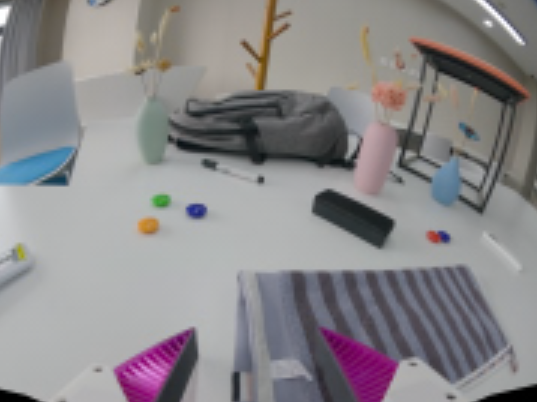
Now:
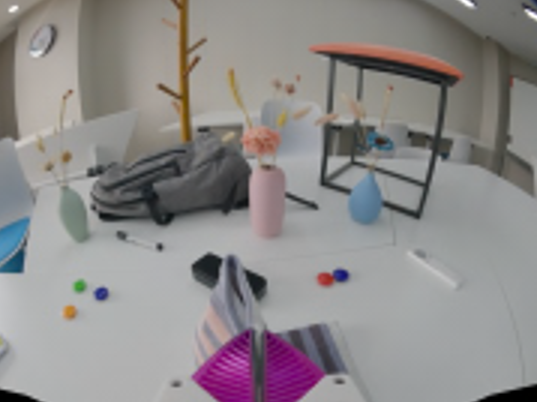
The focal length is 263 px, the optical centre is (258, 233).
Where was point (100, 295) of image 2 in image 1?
[194, 212]
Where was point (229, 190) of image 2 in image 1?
[330, 144]
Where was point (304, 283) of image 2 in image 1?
[417, 236]
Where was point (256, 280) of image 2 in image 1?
[386, 220]
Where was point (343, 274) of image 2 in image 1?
[445, 236]
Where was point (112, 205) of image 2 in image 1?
[198, 132]
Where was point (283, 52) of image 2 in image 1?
[344, 47]
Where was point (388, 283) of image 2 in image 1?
[477, 253]
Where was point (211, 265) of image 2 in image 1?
[336, 199]
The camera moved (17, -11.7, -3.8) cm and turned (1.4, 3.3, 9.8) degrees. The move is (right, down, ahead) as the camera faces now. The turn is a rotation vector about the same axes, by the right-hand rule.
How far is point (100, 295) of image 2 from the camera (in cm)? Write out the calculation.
Match in image 1: (194, 212)
Lens distortion: too large to triangulate
Depth by eye ≈ 39.9 cm
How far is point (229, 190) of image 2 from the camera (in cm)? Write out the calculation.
Match in image 1: (330, 144)
Lens distortion: too large to triangulate
Depth by eye ≈ 65.5 cm
